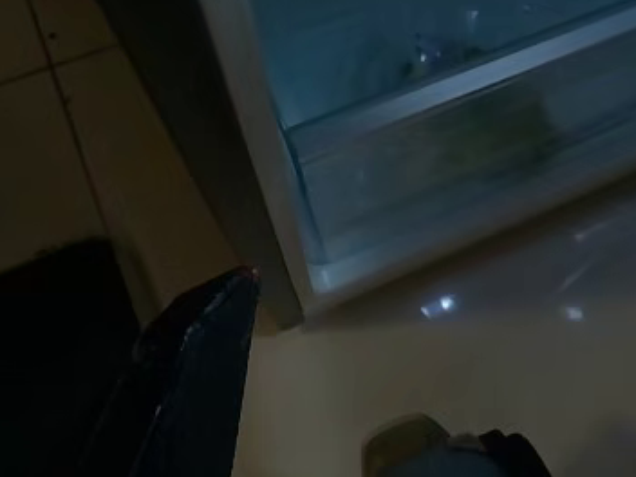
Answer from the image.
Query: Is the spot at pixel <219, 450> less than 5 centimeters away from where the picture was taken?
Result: No.
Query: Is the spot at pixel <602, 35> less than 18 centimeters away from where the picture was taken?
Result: No.
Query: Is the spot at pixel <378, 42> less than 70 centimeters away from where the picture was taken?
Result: Yes.
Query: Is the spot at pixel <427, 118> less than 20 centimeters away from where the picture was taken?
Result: No.
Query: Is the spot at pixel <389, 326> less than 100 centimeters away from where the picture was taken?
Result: Yes.
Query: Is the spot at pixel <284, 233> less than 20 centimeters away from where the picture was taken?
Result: No.
